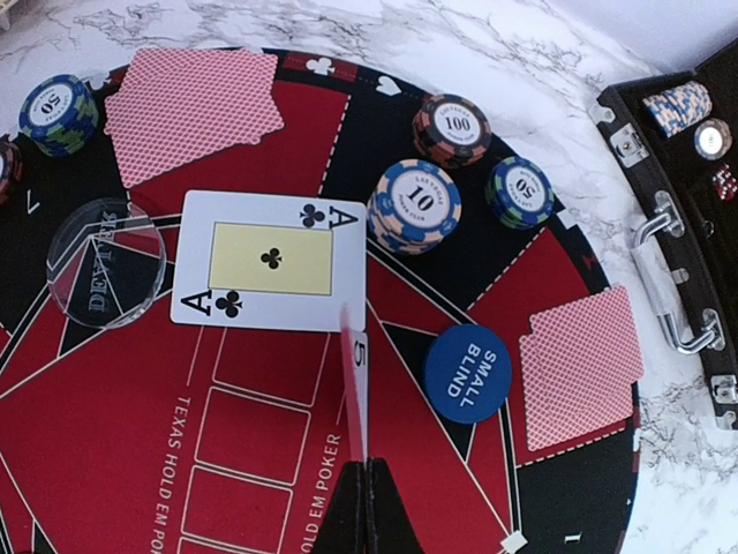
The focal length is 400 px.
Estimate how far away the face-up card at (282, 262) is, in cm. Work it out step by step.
Physical size ≈ 8.8 cm
Edge pixels: (176, 256), (365, 267)
Size in pixels = sqrt((365 - 176)^2 + (267 - 256)^2) = 189 px
Distance = focal length * physical size / size in pixels = 400 * 8.8 / 189 = 18.6 cm
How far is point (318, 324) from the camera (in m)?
0.18
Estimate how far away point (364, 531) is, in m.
0.07
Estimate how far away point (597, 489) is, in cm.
18.8
